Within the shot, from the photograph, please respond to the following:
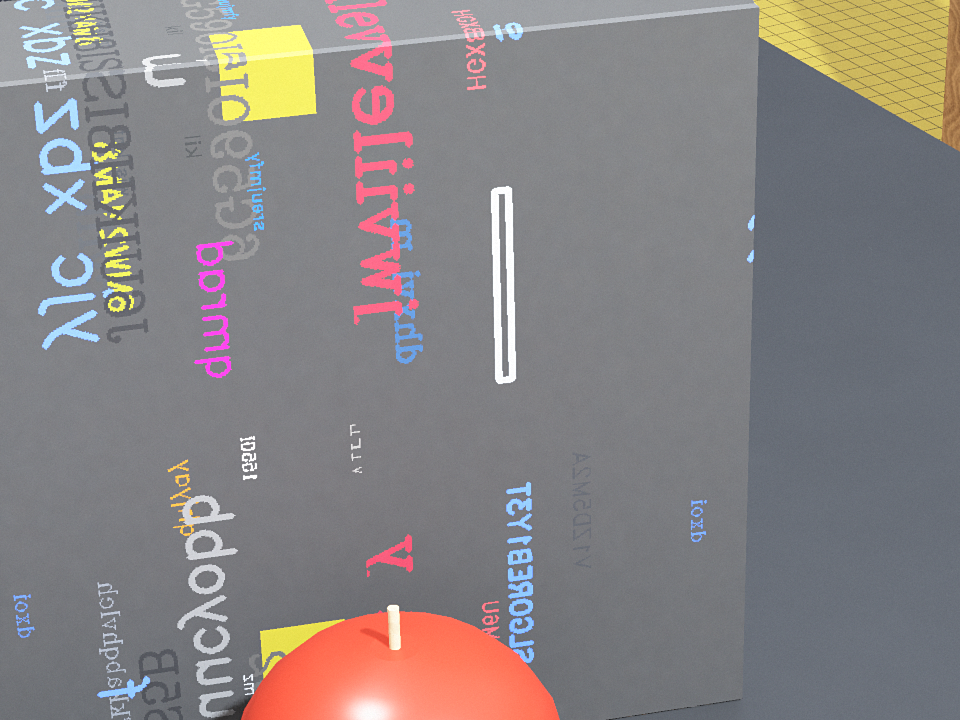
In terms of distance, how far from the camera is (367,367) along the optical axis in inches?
25.10

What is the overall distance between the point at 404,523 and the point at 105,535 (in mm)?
71

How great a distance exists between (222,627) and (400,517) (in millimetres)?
50

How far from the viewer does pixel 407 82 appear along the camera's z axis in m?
0.608

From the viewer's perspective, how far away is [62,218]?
60.4cm

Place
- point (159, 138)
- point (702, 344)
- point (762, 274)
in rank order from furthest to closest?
point (762, 274), point (702, 344), point (159, 138)

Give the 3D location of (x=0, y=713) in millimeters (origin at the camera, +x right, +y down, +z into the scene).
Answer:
(-115, 84, 657)

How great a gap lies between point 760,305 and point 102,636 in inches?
12.69

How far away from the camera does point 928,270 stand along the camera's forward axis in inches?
36.49

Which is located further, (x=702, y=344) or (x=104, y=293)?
(x=702, y=344)

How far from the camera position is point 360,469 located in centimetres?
65.0

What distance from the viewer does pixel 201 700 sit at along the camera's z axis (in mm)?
669

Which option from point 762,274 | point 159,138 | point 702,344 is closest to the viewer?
point 159,138

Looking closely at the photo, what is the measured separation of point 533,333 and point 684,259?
0.039 m

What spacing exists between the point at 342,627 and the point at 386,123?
0.113 m

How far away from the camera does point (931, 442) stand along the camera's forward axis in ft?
2.700

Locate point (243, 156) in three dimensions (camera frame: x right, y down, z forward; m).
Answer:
(-0.052, -0.045, 0.607)

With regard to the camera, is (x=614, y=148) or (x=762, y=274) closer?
(x=614, y=148)

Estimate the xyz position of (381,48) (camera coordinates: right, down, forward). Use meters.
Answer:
(-0.022, -0.068, 0.603)

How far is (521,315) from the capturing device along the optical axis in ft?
2.102

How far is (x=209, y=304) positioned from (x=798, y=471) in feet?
0.813

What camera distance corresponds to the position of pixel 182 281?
2.025 ft

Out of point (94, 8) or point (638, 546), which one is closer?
point (94, 8)
